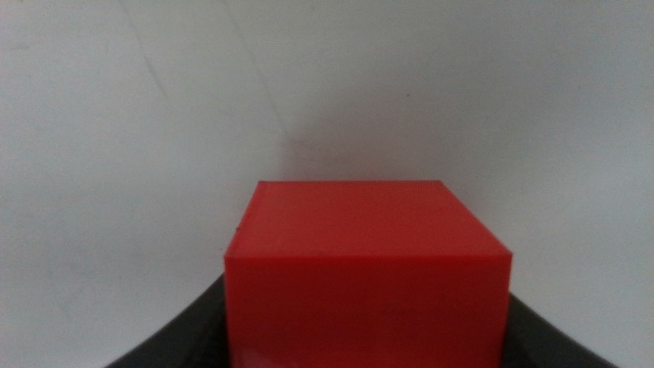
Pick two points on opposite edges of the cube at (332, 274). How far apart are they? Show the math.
True span ≈ 5.1 cm
Edges: (224, 274), (509, 274)
Span in pixels = 509 − 224 = 285 px
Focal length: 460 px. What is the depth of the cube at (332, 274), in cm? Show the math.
Distance from the camera = focal length × true span ÷ span in pixels = 460 × 5.1 ÷ 285 = 8.2 cm
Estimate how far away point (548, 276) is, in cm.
14.1
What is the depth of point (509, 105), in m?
0.130
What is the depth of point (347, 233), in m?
0.089
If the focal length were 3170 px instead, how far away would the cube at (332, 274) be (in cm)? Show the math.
Distance from the camera = focal length × true span ÷ span in pixels = 3170 × 5.1 ÷ 285 = 56.7 cm
